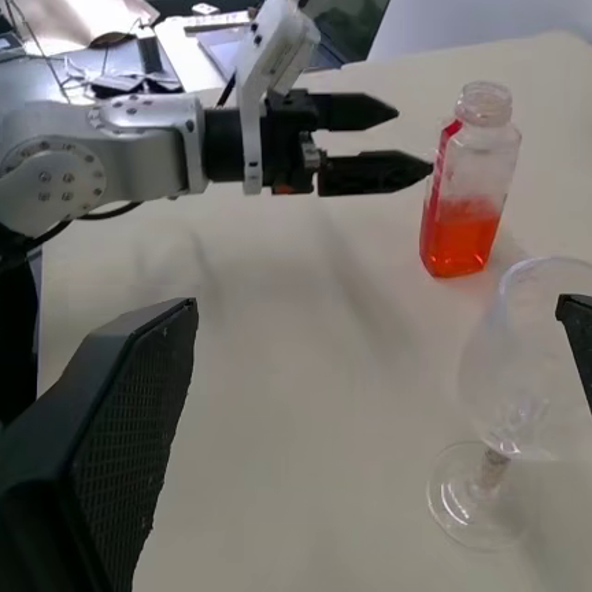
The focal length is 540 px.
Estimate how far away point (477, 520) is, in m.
0.311
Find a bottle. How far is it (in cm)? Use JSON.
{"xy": [478, 145], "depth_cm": 36.5}
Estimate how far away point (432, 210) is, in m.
0.414
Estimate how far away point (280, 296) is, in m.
0.437
